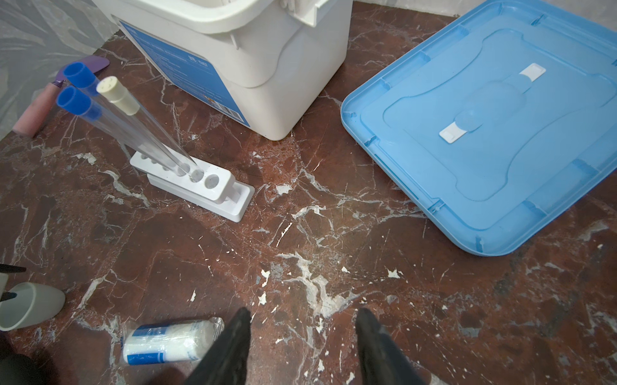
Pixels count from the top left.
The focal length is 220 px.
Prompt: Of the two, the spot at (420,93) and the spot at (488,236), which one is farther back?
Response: the spot at (420,93)

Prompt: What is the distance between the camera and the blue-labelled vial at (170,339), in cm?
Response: about 20.6 centimeters

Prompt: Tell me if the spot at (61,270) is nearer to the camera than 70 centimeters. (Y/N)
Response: Y

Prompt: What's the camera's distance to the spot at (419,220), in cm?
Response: about 24.4 centimeters

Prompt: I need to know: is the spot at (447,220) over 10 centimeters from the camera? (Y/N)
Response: Y

